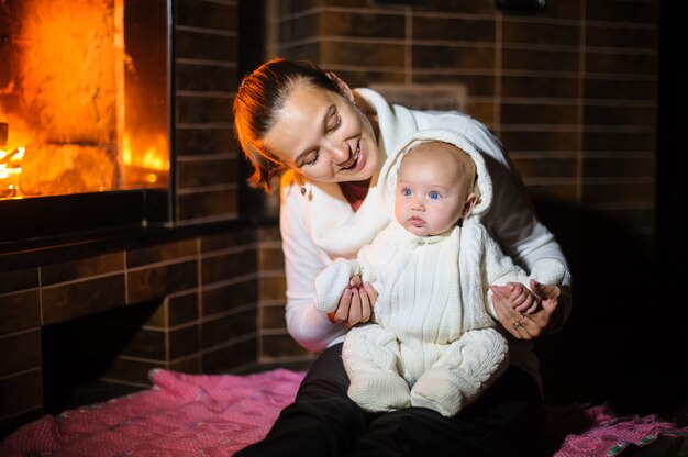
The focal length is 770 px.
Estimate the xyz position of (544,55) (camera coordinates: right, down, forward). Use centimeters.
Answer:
(72, -62, 276)

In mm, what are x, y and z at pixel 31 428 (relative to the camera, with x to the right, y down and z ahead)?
(-741, 475, 1829)

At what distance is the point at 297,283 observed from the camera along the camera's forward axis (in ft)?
6.02

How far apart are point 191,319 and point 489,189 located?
47.9 inches

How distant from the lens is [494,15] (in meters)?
2.69

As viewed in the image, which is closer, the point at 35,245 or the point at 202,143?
the point at 35,245

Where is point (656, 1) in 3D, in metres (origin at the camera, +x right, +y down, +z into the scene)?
(1.15, -0.83, 2.83)

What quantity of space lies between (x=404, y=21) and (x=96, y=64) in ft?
3.41

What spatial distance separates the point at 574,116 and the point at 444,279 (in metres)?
1.61

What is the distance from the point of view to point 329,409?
1.37 metres

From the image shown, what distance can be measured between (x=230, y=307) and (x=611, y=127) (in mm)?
1538

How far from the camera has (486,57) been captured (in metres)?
2.70

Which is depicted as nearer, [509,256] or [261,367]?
[509,256]

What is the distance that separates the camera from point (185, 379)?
86.6 inches

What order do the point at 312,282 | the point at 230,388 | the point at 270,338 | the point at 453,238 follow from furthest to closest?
the point at 270,338
the point at 230,388
the point at 312,282
the point at 453,238

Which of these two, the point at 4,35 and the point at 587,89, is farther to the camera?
the point at 587,89

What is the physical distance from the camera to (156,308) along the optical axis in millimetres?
2312

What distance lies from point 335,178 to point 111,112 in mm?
892

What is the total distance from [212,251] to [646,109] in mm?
1700

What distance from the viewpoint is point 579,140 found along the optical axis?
9.28 ft

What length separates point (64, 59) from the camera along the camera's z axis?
202 centimetres

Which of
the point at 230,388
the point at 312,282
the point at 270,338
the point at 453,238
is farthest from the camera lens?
the point at 270,338

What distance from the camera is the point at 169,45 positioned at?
223cm
